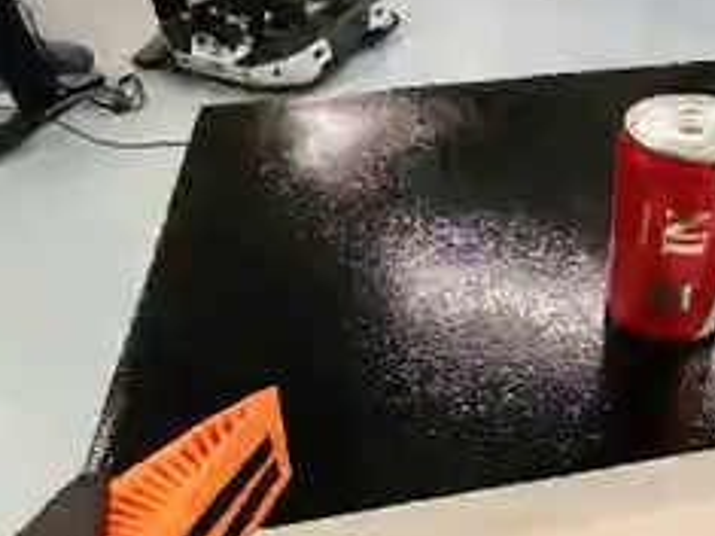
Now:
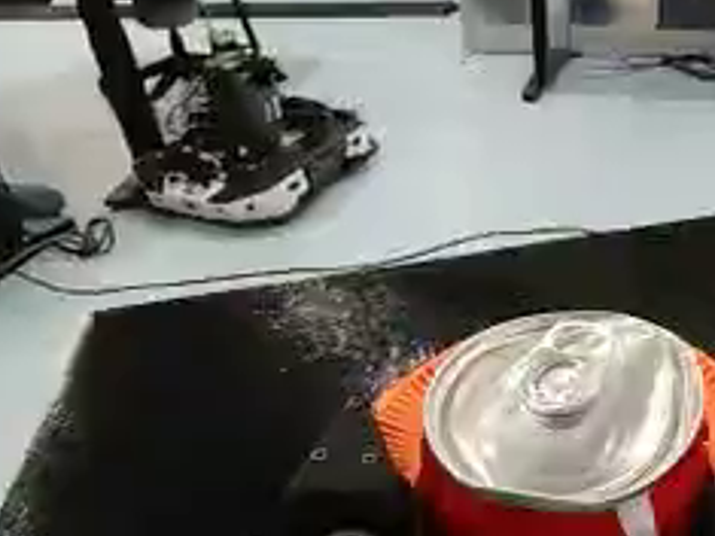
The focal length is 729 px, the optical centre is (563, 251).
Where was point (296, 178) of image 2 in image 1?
[321, 46]
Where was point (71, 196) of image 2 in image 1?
[99, 54]
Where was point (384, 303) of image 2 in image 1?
[447, 112]
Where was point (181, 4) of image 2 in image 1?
out of view
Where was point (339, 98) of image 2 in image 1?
out of view
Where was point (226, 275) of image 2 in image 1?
hidden
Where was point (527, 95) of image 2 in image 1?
out of view
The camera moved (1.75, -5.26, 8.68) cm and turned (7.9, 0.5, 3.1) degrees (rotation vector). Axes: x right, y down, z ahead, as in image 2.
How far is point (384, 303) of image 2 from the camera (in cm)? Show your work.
In image 1: (447, 112)
Lens distortion: small
Corrected for the turn = (447, 112) rotated by (-7.9, -0.5, -3.1) degrees = (438, 220)
Disparity in y = 220 - 303 = -83 px
Pixels from centre = 220 - 251 = -31 px
Depth = (focal length * move down - pixels from centre * move ahead) / disparity = (729 * (-5.26) - (-31) * 8.68) / (-83) = (-3834.54 - (-269.08)) / (-83) = -3565.46 / (-83) = 43.0 cm
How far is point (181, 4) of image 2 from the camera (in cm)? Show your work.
In image 1: out of view, so can't triangulate
Depth by eye: about 269.4 cm
